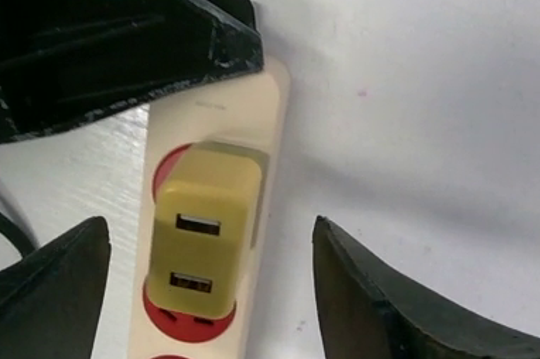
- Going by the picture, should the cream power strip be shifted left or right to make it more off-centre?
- left
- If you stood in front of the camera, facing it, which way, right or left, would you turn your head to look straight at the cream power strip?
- right
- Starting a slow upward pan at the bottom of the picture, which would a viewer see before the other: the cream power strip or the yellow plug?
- the cream power strip
